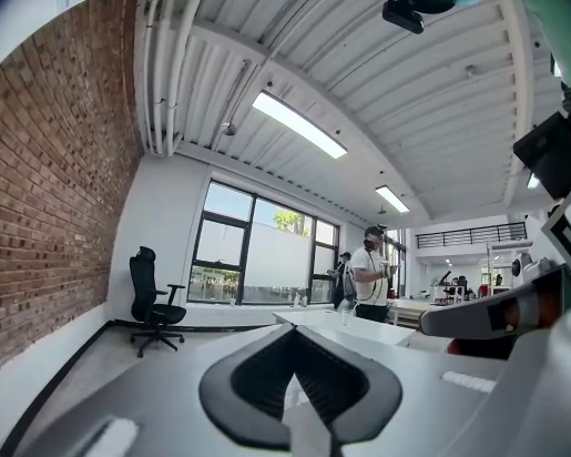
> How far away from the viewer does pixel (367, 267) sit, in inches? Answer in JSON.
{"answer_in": 61.3}
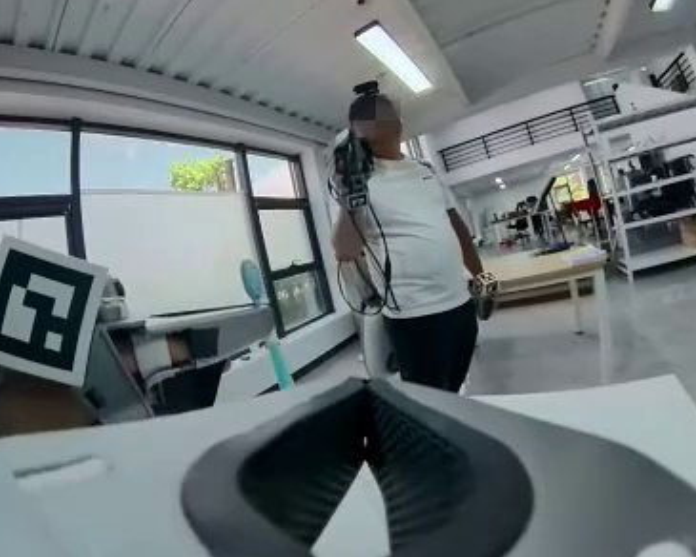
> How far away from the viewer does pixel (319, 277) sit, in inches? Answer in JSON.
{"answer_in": 149.4}
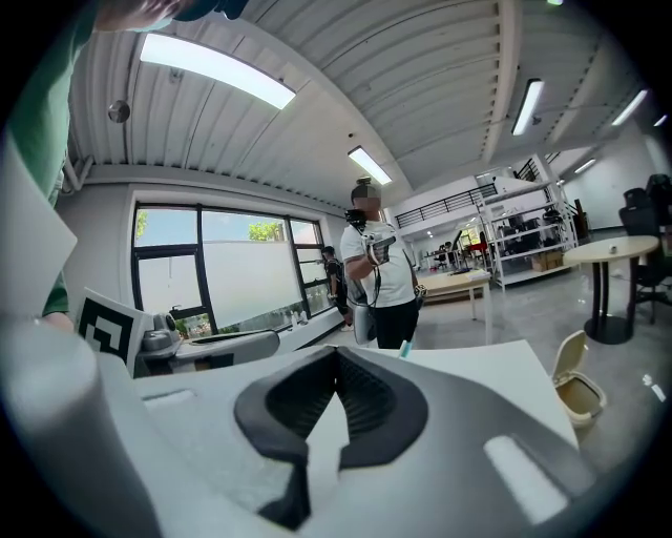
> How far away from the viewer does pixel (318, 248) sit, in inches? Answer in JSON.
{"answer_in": 148.6}
